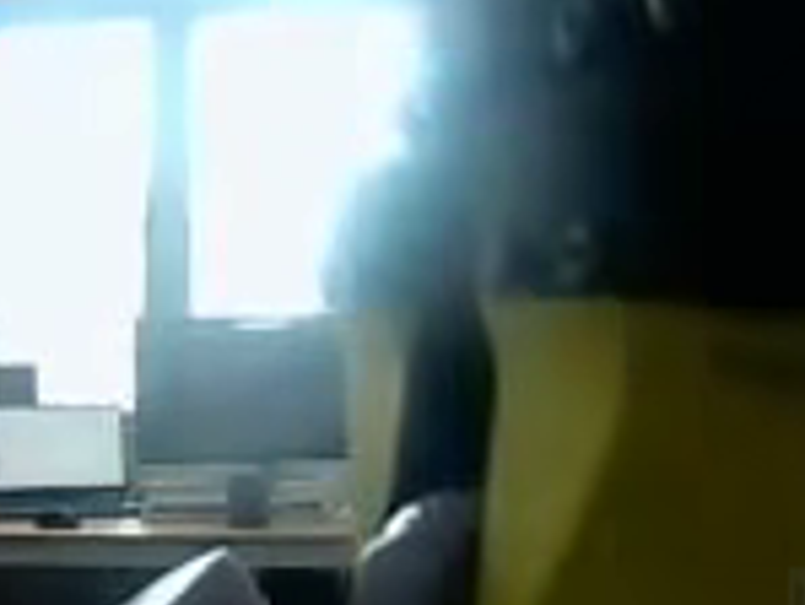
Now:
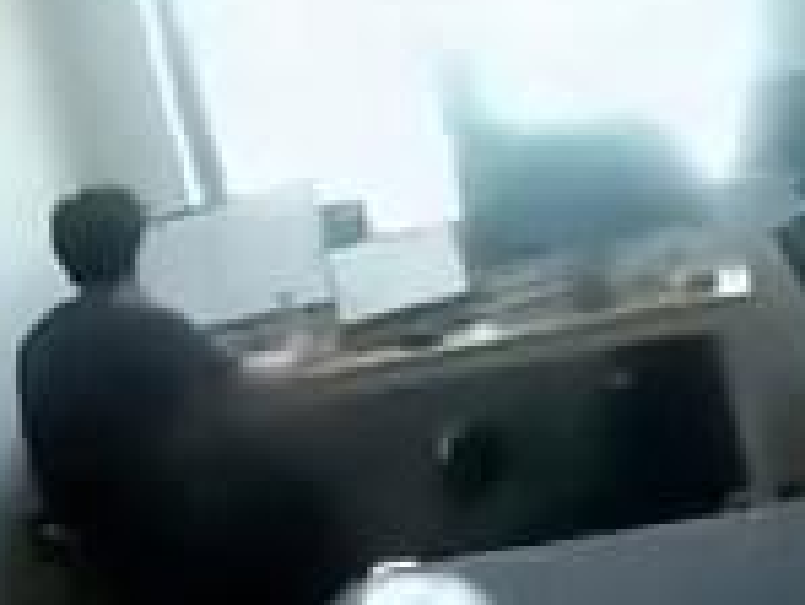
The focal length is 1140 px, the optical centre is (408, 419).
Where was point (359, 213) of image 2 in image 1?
[29, 378]
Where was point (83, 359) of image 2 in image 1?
out of view
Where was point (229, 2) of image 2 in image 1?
out of view
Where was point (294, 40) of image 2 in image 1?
[14, 184]
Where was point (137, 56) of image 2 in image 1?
out of view
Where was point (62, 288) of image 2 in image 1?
out of view
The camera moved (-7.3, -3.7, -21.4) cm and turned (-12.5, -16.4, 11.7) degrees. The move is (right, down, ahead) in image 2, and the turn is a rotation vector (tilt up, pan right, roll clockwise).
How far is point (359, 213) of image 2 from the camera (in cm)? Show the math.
Match in image 1: (29, 378)
Lens distortion: too large to triangulate
Depth by eye ≈ 286.4 cm
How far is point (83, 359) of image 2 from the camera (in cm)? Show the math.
Match in image 1: out of view, so can't triangulate
Depth by eye ≈ 222.8 cm
